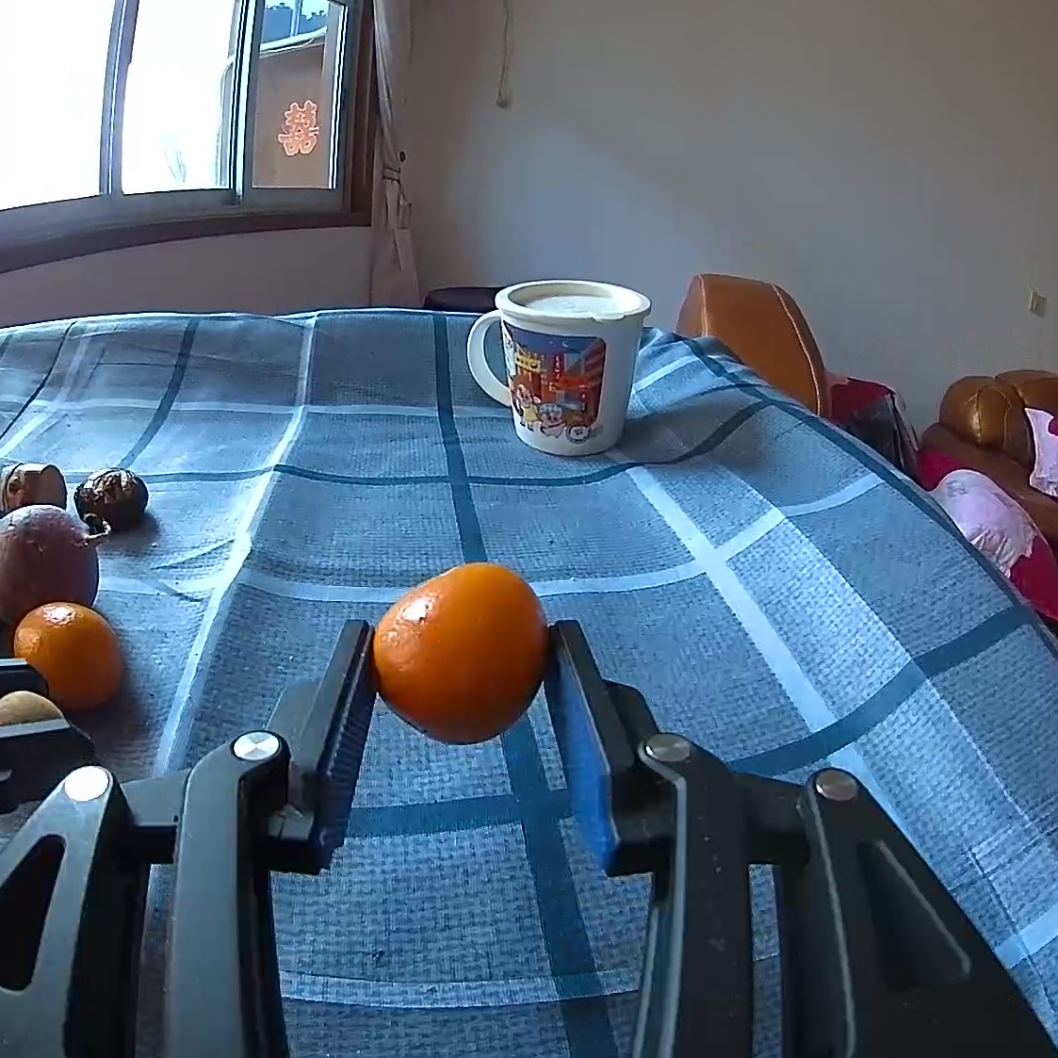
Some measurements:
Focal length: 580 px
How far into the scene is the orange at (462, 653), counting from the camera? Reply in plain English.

Roughly 10.2 centimetres.

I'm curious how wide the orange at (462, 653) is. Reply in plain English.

Somewhere near 3.6 centimetres.

